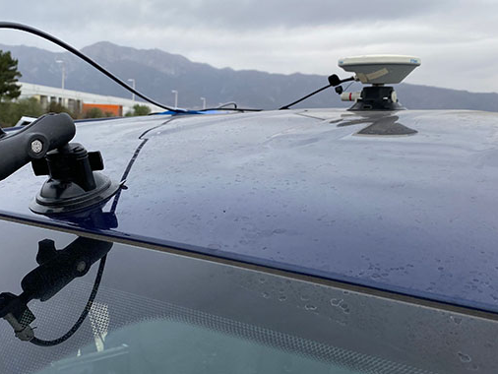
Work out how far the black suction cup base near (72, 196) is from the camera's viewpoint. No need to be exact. around 64 cm
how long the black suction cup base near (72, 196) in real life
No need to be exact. around 9 cm
